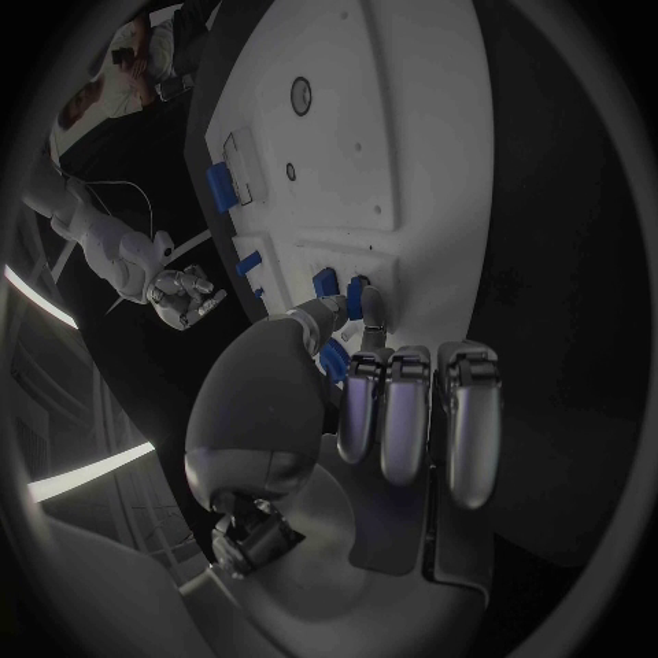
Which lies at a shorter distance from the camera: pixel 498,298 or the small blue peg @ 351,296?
pixel 498,298
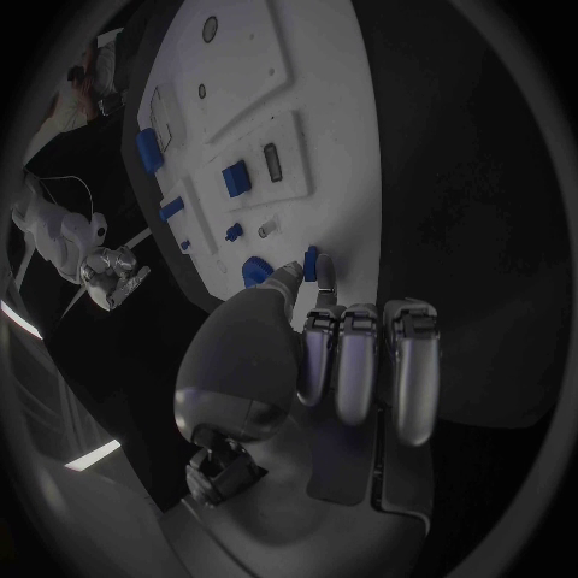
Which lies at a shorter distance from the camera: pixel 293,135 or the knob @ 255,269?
pixel 293,135
